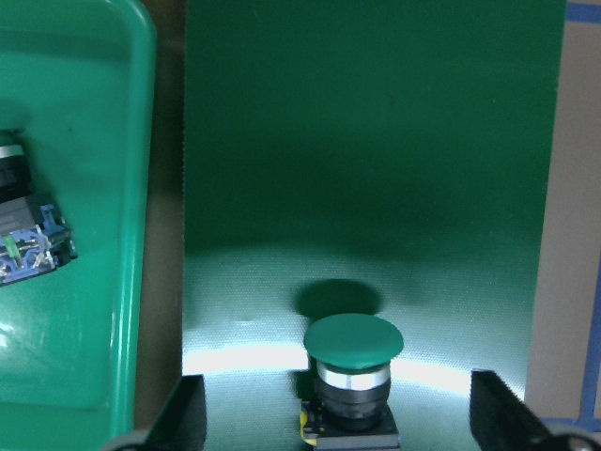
**Roughly how long would you say the green button is?**
3.8 cm.

**For this image, determine the depth of the green button.**
16.8 cm.

